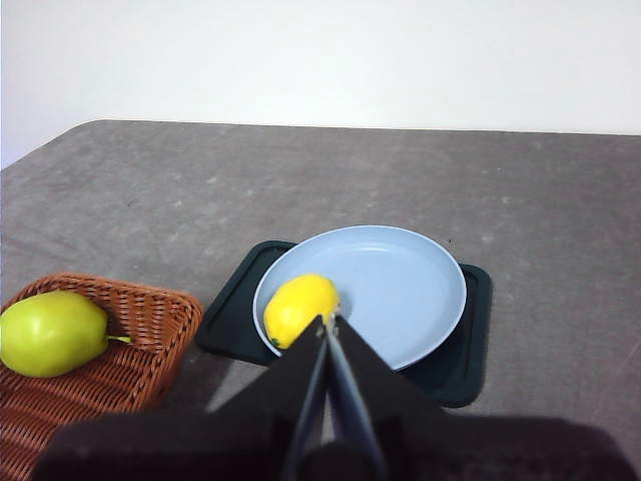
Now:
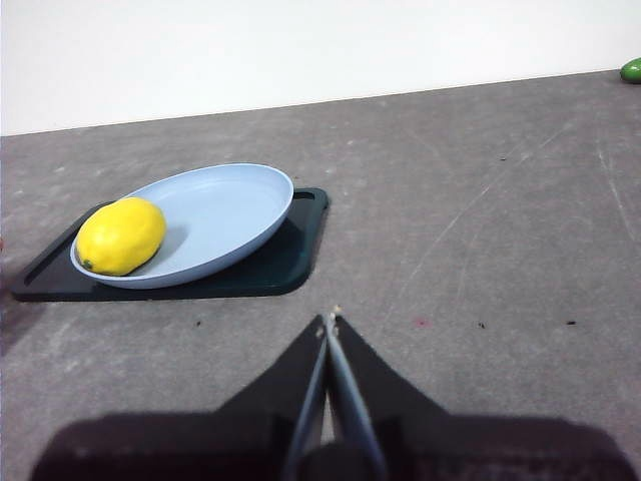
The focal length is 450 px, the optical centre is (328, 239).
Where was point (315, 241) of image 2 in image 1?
[483, 342]
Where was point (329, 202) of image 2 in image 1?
[491, 288]
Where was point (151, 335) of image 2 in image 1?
hidden
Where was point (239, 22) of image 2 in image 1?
[396, 43]
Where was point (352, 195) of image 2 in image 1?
[515, 282]
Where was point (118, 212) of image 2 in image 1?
[302, 293]
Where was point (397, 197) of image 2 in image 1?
[567, 297]
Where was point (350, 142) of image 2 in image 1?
[505, 200]
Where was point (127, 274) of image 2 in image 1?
hidden
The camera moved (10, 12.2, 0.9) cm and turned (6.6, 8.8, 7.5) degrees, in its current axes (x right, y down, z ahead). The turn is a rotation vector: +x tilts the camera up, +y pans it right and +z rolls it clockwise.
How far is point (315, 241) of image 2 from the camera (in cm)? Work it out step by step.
Same point in image 1: (483, 342)
Lens distortion: small
With the camera's turn undone = (483, 342) rotated by (-6.6, -8.8, -7.5) degrees = (428, 376)
Disparity in y = 376 - 241 = 135 px
Pixels from centre = 376 - 239 = 137 px
Depth = (focal length * move down - pixels from centre * move ahead) / disparity = (450 * 12.2 - 137 * 0.9) / 135 = (5490 - 123.3) / 135 = 5366.7 / 135 = 39.8 cm
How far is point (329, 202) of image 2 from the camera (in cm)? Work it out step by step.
Same point in image 1: (491, 288)
Lens distortion: small
With the camera's turn undone = (491, 288) rotated by (-6.6, -8.8, -7.5) degrees = (427, 321)
Disparity in y = 321 - 202 = 119 px
Pixels from centre = 321 - 239 = 82 px
Depth = (focal length * move down - pixels from centre * move ahead) / disparity = (450 * 12.2 - 82 * 0.9) / 119 = (5490 - 73.8) / 119 = 5416.2 / 119 = 45.5 cm
